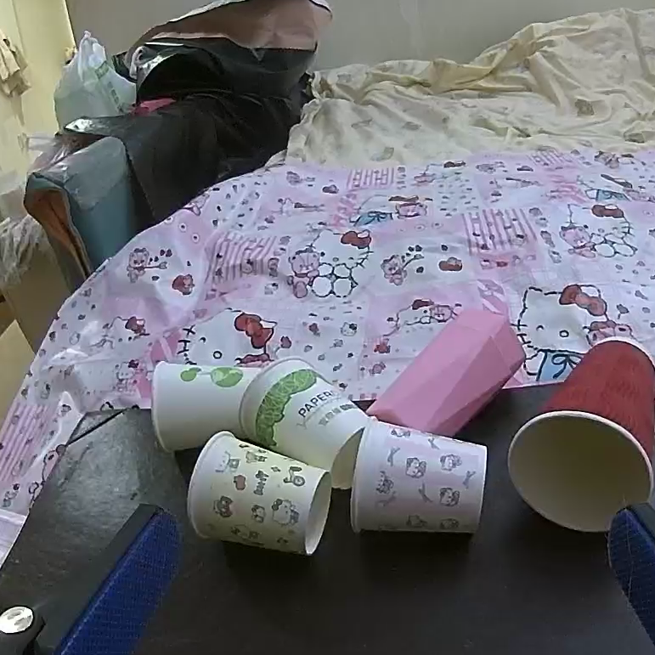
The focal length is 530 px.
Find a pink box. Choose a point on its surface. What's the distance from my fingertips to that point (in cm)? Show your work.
Where the fingertips would meet: pixel (397, 503), depth ≈ 12.9 cm
Pink box: pixel (473, 356), depth ≈ 36.8 cm
Forward = object depth − fingertip depth = 36.8 − 12.9 = 23.9 cm
Right of the fingertips ≈ 5.6 cm
Down from the fingertips ≈ -3.9 cm
Total distance = √(forward² + right² + down²) = √(23.9² + 5.6² + (-3.9)²) = 24.9 cm
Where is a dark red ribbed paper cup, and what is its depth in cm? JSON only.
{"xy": [577, 460], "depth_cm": 28.5}
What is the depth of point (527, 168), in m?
0.817
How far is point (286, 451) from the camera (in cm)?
33.6
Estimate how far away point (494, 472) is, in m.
0.350
